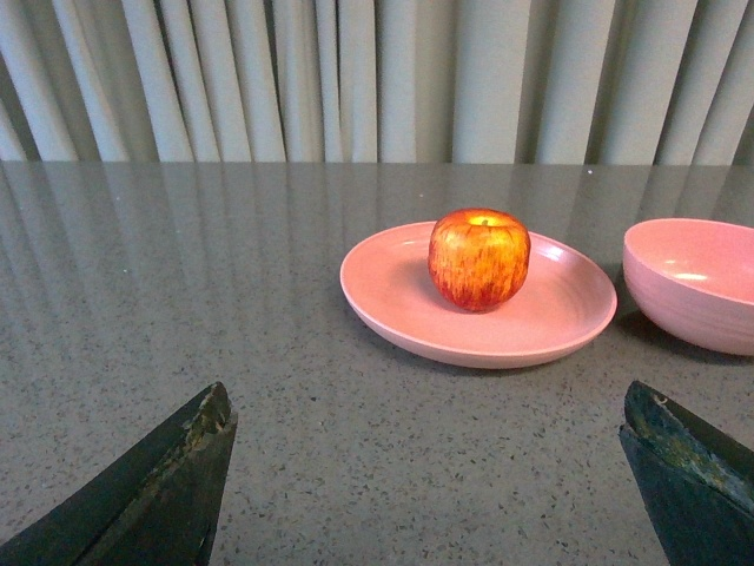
Which image half, right or left, should the arm drop a lid in so it shares a side with the part of the bowl located at (x=687, y=265)? -> right
Which edge of the image, right or left, is the gripper closer to than the round red-and-yellow apple is? -> left
From the camera's view, which way, left or right, would the round red-and-yellow apple need to slide to meet the gripper? -> left
